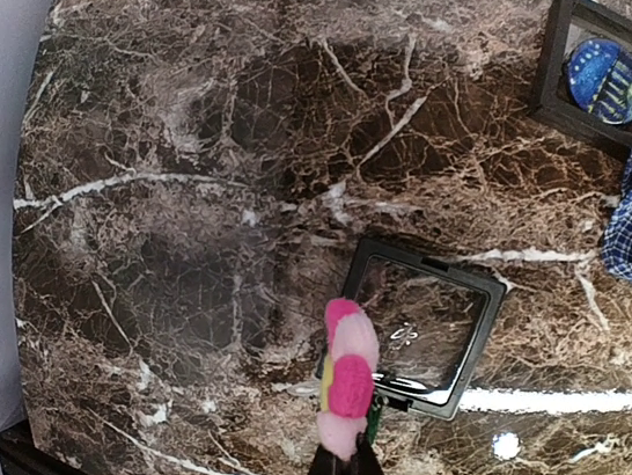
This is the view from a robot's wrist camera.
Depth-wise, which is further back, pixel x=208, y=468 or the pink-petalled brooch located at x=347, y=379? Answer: pixel x=208, y=468
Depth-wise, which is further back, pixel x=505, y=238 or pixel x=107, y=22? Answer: pixel x=107, y=22
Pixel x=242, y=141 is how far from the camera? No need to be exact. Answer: 19 centimeters
